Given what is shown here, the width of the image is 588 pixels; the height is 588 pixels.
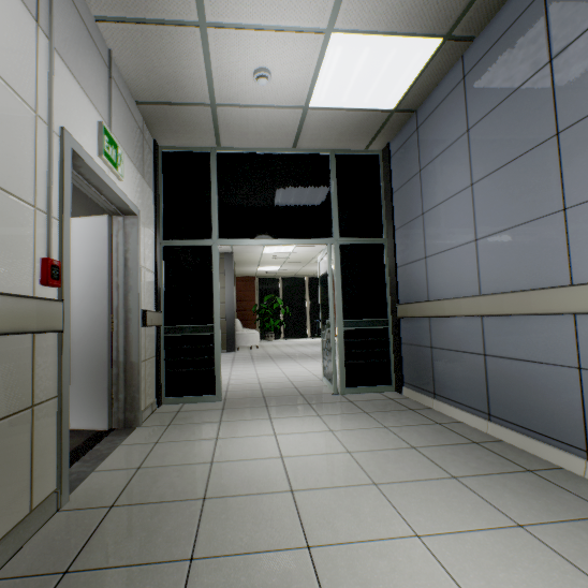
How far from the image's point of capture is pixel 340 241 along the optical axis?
4.65 meters

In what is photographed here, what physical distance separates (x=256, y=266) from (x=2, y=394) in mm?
13223

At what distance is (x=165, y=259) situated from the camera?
4.31 metres

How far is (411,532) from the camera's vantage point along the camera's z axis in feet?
5.23

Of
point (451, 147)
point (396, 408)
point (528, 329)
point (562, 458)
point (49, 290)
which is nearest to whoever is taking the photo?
point (49, 290)

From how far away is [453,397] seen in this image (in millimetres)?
3400

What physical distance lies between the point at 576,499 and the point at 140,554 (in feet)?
7.19

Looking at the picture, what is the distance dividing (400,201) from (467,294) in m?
1.70

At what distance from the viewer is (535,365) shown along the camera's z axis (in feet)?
8.08

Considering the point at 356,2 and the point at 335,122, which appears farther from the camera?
the point at 335,122

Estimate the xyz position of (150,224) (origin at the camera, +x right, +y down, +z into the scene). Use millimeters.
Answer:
(-1704, -817, 3987)

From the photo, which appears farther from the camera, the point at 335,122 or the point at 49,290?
the point at 335,122

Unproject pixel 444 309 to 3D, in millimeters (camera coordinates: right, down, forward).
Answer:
(1448, 153, 3404)

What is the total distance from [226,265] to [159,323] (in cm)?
730

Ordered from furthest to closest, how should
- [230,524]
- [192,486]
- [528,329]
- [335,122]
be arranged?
1. [335,122]
2. [528,329]
3. [192,486]
4. [230,524]

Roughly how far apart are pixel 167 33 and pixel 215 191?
189 centimetres

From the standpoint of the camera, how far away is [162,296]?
4235 millimetres

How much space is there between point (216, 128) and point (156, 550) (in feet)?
13.4

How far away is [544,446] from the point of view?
2386 millimetres

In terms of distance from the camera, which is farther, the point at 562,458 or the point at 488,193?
the point at 488,193

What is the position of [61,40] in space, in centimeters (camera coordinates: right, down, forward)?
(-141, -153, 202)

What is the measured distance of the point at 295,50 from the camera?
2973 millimetres

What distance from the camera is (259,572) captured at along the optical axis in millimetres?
1341
